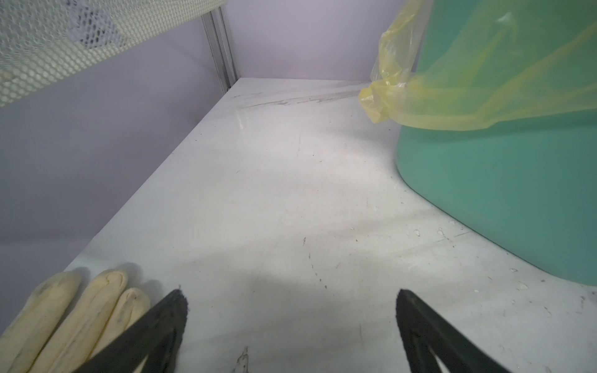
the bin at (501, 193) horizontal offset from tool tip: Right 14.1 centimeters
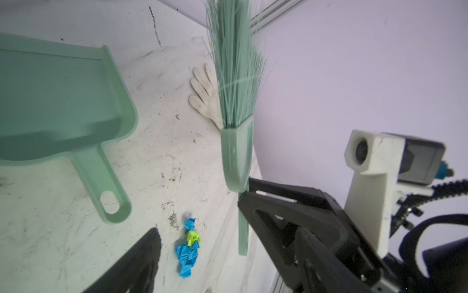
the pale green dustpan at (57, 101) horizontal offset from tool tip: Left 18.8 centimeters
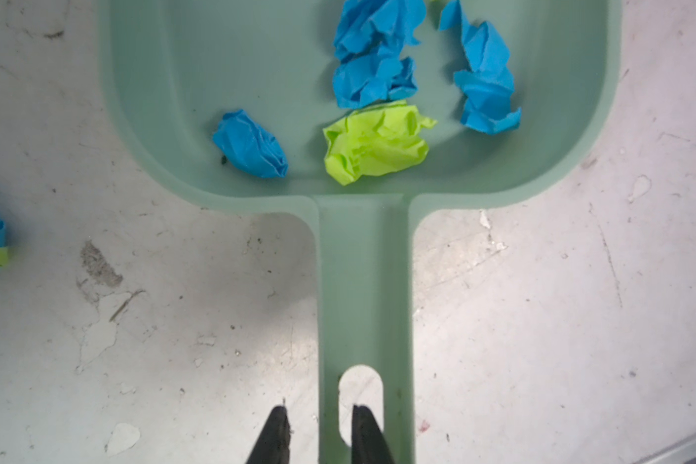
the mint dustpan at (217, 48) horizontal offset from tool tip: Left 3.4 centimeters
